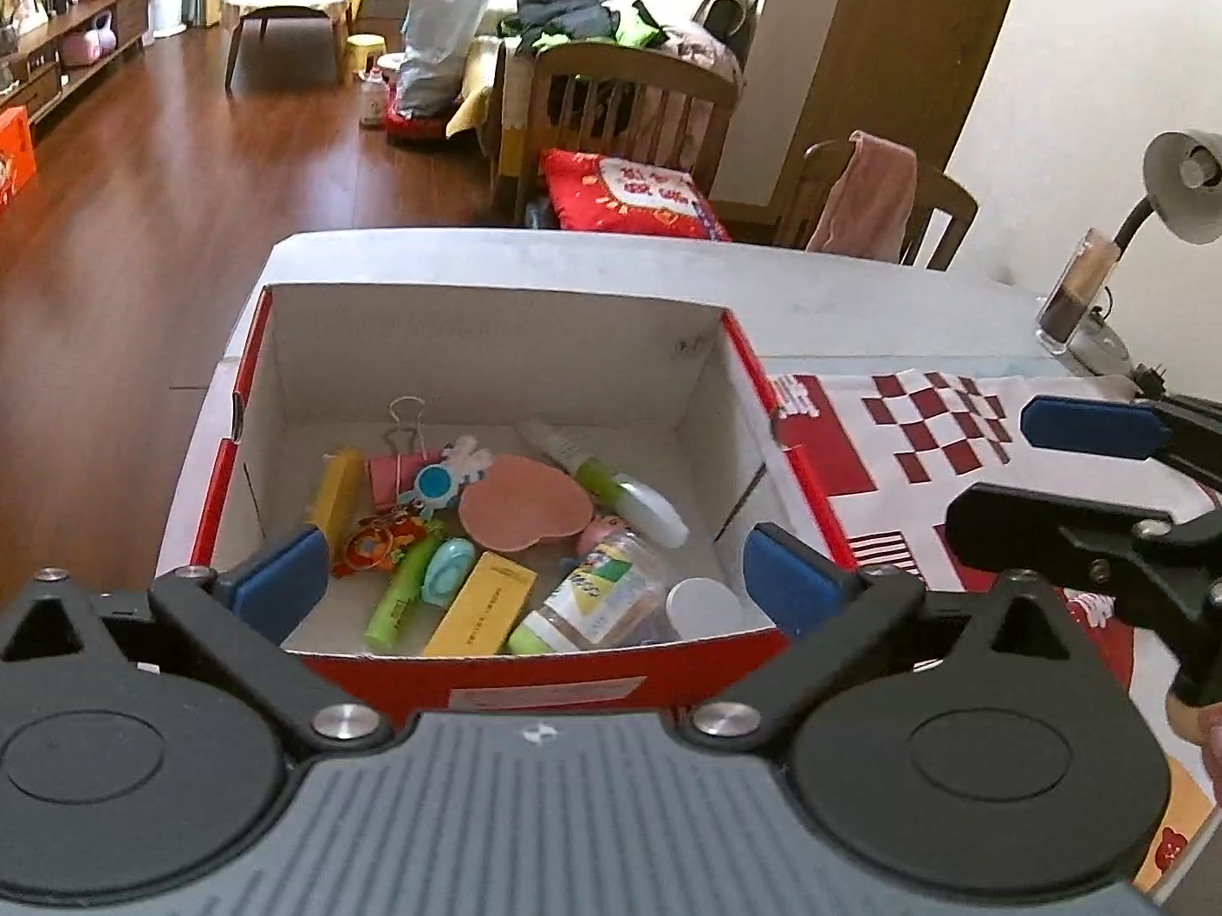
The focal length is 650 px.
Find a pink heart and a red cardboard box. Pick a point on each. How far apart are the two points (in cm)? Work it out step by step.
Pink heart: pixel (526, 506), depth ≈ 35.9 cm
Red cardboard box: pixel (491, 353), depth ≈ 39.2 cm
Difference across the image ≈ 8.9 cm
Depth difference = 39.2 - 35.9 = 3.3 cm
Total distance = sqrt(difference across the image^2 + depth difference^2) = sqrt(8.9^2 + 3.3^2) = 9.5 cm
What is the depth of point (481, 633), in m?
0.288
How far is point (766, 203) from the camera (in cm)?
242.7
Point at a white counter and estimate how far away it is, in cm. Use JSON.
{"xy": [848, 301], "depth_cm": 64.8}
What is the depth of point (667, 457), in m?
0.434
